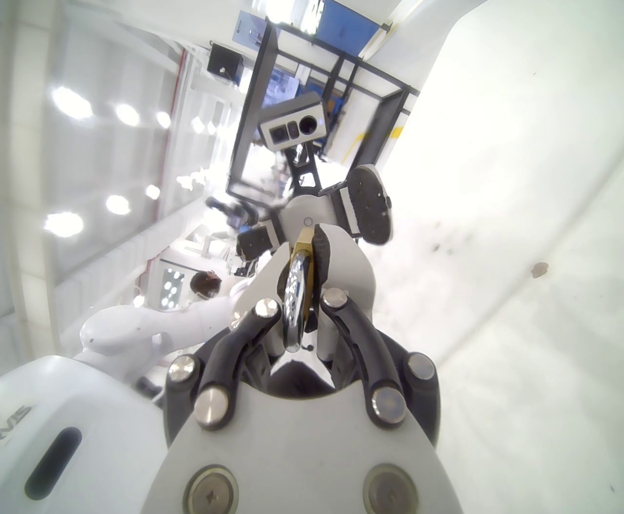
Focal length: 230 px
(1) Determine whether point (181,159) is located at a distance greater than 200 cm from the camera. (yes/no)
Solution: Yes
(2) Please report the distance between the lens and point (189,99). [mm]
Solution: It's roughly 4660 mm from the lens.
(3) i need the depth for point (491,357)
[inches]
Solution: I'd estimate 7.8 in.
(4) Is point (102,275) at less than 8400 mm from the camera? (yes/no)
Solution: Yes
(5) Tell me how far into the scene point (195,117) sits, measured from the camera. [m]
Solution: It's roughly 4.989 m from the lens.
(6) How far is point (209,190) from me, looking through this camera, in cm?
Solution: 609.5 cm or so.
